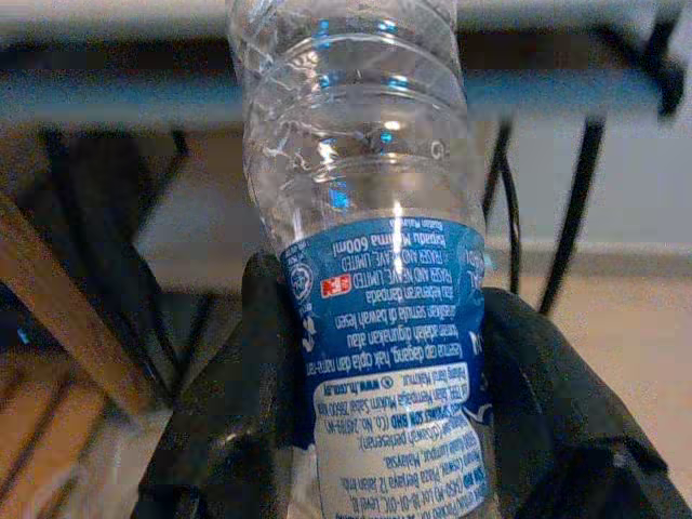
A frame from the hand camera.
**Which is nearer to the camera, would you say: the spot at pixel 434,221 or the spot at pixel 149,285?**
The spot at pixel 434,221.

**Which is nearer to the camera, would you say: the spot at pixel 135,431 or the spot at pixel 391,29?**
The spot at pixel 391,29.

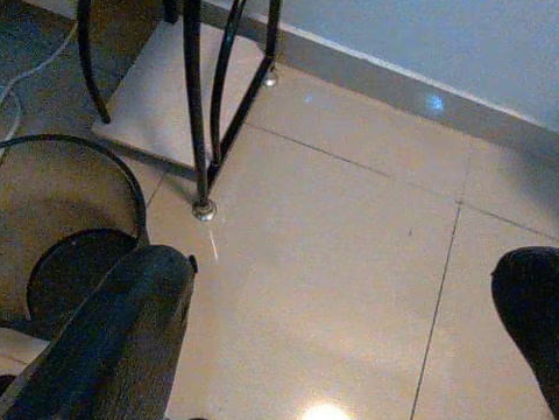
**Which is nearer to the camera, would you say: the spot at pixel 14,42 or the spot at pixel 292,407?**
The spot at pixel 292,407.

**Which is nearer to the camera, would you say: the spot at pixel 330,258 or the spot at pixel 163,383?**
The spot at pixel 163,383.

